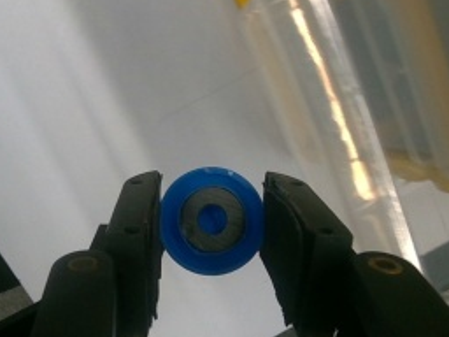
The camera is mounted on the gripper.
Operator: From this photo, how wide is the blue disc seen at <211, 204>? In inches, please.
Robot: Approximately 0.9 inches.
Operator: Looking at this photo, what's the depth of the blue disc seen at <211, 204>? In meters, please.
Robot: About 0.090 meters.
